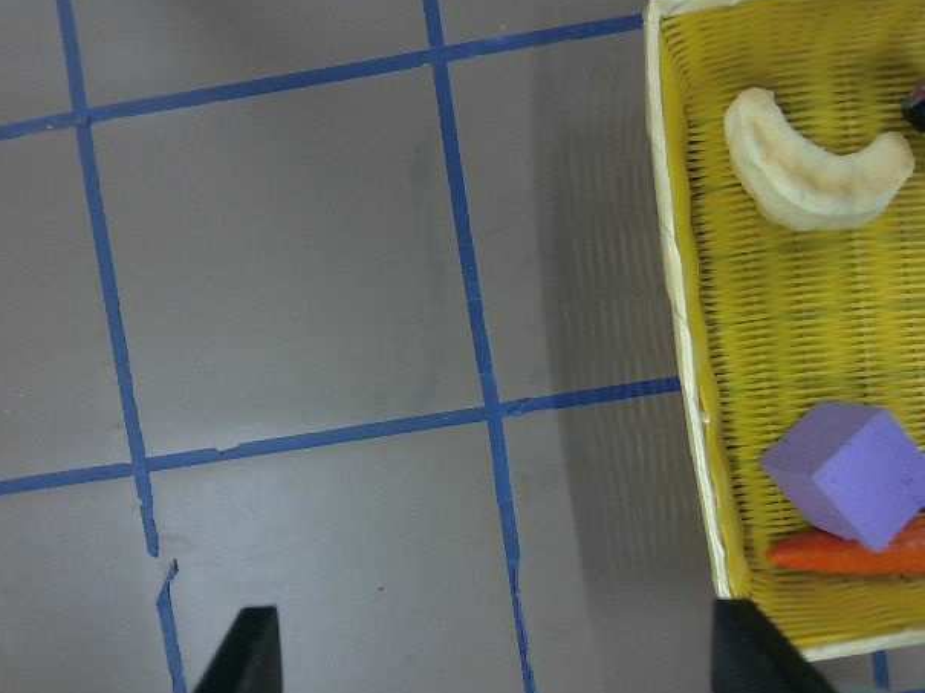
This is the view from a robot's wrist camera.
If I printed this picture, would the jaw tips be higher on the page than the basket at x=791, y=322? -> no
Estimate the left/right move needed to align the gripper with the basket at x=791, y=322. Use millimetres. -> 214 mm to the right
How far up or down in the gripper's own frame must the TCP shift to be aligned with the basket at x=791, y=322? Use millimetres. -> 53 mm up
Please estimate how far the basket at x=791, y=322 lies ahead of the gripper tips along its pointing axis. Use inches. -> 12.2 in
